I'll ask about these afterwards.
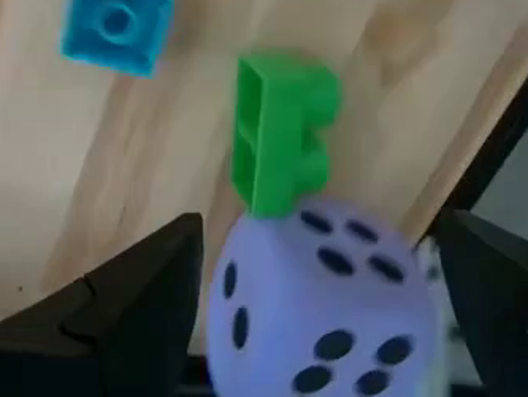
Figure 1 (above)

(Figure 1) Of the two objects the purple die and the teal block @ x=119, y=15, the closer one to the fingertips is the purple die.
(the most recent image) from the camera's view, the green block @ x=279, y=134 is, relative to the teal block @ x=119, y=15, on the right.
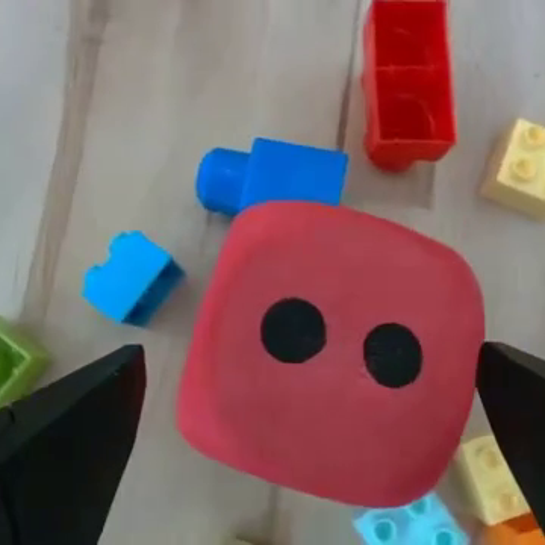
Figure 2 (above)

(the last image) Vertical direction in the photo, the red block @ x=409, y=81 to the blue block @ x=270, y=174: down.
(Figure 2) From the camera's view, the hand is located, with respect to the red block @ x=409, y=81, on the left.
